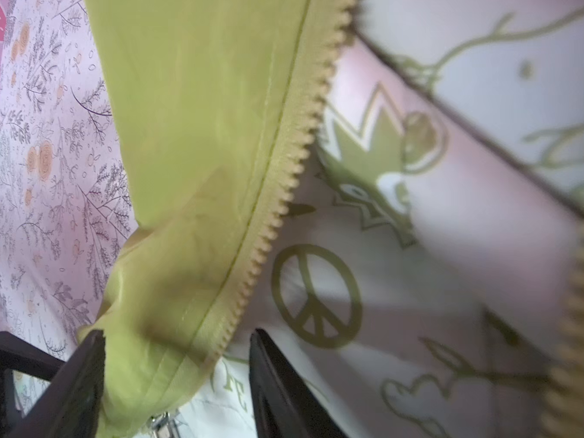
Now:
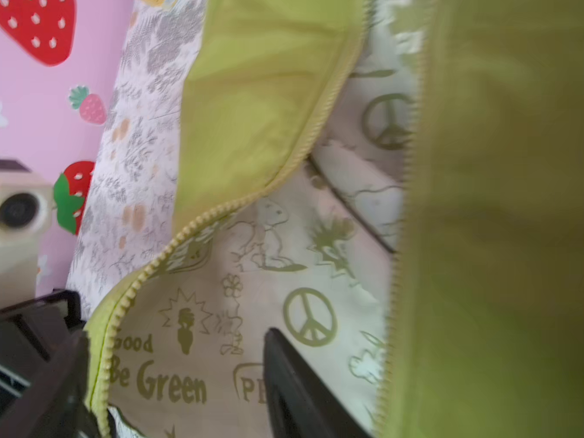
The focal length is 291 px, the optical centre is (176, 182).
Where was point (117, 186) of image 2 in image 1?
[20, 121]
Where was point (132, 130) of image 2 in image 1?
[33, 39]
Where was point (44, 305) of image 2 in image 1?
moved
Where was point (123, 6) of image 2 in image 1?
out of view
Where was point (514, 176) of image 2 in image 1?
out of view
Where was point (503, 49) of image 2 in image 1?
out of view
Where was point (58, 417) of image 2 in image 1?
on the gripper
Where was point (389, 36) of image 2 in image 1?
out of view
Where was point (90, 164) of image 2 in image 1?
out of view
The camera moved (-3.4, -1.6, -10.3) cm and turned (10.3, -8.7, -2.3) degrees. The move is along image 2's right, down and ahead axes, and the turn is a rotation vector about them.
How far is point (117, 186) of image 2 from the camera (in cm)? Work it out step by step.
Match in image 1: (20, 121)
Lens distortion: small
With the camera's turn undone = (20, 121) rotated by (-10.3, 8.7, 2.3) degrees = (77, 172)
Disparity in x = 77 - 117 = -40 px
Pixels from centre = 77 - 176 = -99 px
Depth = (focal length × move right - pixels from centre × move ahead) / disparity = (291 × (-3.4) - (-99) × (-10.3)) / (-40) = (-989.4 - 1019.7) / (-40) = -2009.1 / (-40) = 50.2 cm
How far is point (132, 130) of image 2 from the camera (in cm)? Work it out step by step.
Match in image 1: (33, 39)
Lens distortion: small, but non-square pixels can throw off triangulation
Estimated depth ≈ 49.1 cm
